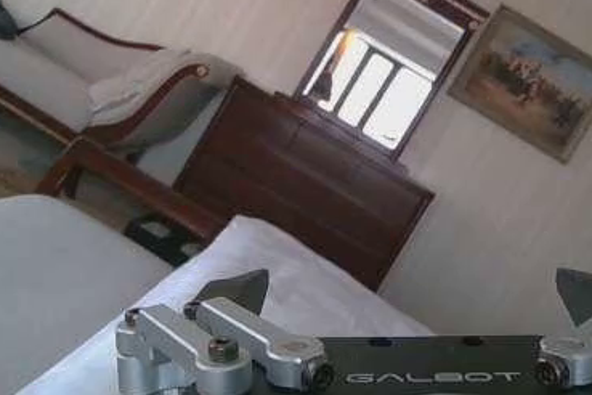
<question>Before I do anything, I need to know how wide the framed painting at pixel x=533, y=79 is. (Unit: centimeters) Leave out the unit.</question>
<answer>82.8</answer>
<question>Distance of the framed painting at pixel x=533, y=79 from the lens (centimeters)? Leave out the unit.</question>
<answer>365.2</answer>
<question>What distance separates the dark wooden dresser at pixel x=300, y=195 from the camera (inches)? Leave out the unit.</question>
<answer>125.7</answer>
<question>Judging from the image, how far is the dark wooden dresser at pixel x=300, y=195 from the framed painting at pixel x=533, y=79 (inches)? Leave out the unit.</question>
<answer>59.0</answer>
